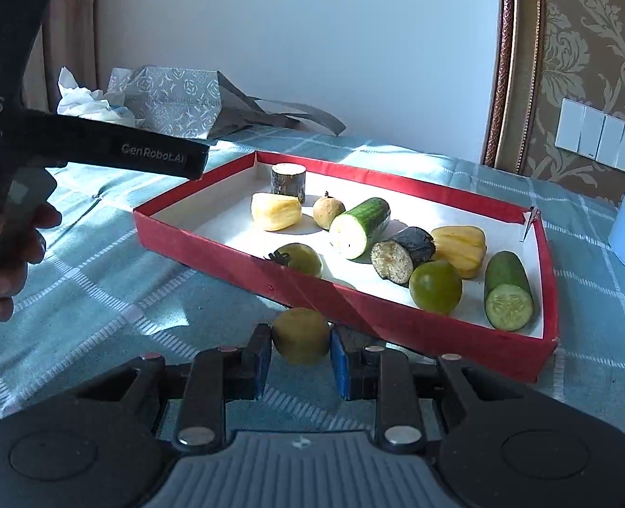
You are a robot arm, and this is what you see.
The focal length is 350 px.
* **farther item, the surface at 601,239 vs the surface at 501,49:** the surface at 501,49
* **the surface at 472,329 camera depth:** 16cm
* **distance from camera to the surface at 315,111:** 57cm
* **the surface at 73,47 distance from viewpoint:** 85cm
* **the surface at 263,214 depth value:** 29cm
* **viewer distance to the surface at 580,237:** 33cm
